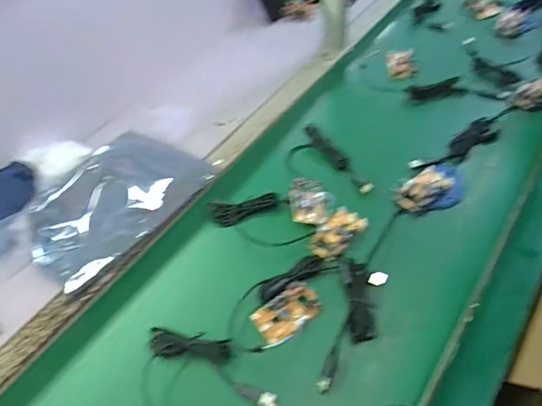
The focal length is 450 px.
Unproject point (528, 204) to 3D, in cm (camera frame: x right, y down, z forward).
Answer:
(36.7, 0.2, 65.4)

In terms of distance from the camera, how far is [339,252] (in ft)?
2.014

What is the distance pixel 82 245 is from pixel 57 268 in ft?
0.148

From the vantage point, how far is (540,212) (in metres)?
0.629

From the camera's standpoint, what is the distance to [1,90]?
0.754 meters

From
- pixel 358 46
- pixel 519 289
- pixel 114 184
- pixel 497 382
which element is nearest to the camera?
pixel 497 382

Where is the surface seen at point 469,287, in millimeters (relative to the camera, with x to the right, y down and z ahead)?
(256, 109, 588)

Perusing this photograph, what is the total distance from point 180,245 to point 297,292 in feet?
0.626

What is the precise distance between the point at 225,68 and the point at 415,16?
0.463 meters

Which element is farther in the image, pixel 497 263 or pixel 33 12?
pixel 33 12

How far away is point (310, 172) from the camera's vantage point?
0.726 metres

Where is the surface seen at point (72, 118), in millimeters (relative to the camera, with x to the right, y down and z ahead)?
(-393, -167, 884)

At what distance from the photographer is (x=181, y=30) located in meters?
0.986

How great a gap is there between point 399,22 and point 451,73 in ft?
0.836

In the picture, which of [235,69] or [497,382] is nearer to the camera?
[497,382]

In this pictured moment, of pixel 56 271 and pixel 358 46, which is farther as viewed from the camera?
pixel 358 46

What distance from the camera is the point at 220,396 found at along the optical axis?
0.492 metres

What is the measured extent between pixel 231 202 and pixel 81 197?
0.746ft

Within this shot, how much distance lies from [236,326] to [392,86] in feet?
1.845

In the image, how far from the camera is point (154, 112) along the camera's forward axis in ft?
2.920

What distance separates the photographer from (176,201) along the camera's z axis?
70.0 cm

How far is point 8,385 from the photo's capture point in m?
0.534

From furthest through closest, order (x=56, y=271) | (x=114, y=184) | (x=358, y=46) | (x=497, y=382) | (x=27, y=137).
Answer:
(x=358, y=46) > (x=27, y=137) > (x=114, y=184) > (x=56, y=271) > (x=497, y=382)
